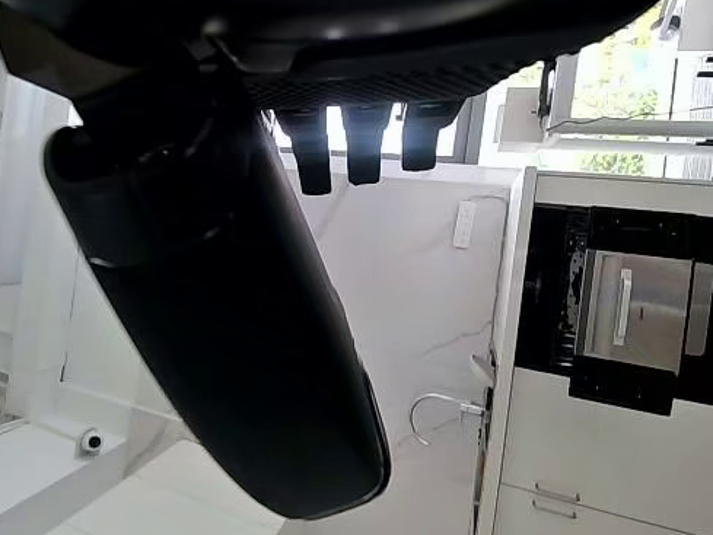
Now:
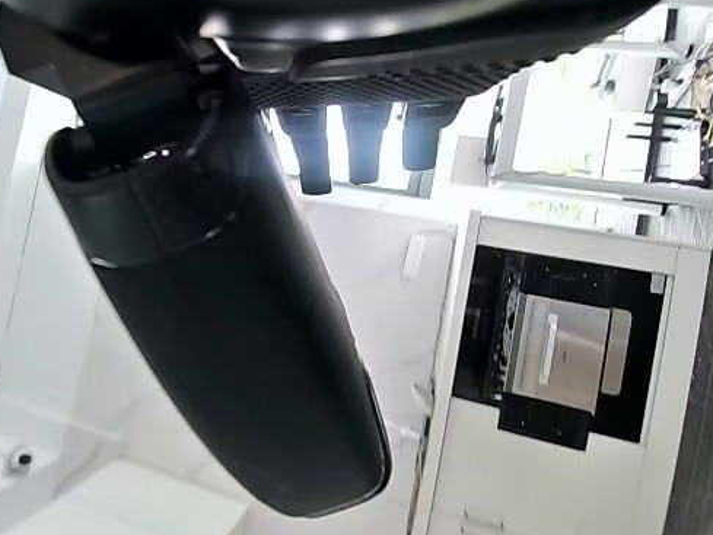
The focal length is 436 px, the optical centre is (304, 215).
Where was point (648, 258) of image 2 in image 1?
out of view
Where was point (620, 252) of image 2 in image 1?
[697, 200]
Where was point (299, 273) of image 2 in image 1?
on the gripper
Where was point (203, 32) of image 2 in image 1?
on the gripper
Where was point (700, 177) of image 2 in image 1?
out of view
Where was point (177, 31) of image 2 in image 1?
on the gripper
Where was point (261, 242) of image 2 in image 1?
on the gripper
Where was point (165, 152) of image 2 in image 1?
on the gripper
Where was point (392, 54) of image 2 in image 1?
on the gripper
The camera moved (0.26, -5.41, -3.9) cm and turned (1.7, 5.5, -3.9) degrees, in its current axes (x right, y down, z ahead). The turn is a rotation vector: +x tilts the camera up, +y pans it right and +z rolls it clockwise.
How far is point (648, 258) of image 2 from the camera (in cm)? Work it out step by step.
Match in image 1: out of view, so can't triangulate
Estimated depth ≈ 141.1 cm
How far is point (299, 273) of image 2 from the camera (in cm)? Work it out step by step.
Match in image 1: it moves with the camera, so can't triangulate
Estimated depth ≈ 6.8 cm
